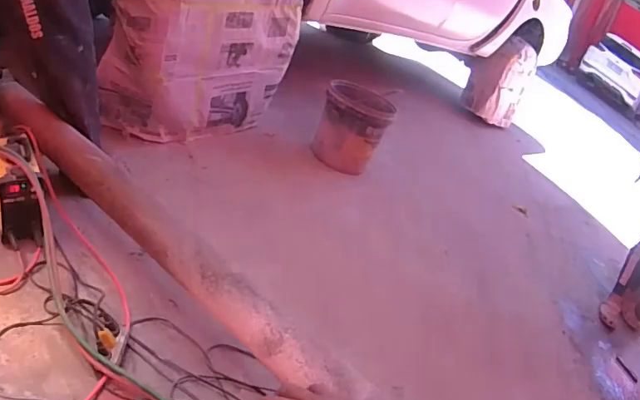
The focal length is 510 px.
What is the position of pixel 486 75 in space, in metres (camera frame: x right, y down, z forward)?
(1.270, -0.968, 3.620)

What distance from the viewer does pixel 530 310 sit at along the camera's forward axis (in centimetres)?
187.4

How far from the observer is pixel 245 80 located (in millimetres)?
1987

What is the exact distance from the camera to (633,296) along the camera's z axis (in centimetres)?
223.2

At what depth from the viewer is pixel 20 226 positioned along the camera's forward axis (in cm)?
112.1

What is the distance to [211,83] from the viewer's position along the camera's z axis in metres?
1.853

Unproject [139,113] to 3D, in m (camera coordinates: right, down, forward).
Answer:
(-0.641, -0.335, 1.773)

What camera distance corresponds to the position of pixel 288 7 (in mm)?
1929

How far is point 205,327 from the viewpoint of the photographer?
1.204 m

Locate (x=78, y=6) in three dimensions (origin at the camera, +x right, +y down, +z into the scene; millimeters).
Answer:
(-594, -544, 1174)

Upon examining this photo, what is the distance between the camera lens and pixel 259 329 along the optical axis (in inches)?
36.95

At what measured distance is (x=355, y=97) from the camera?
7.022 ft
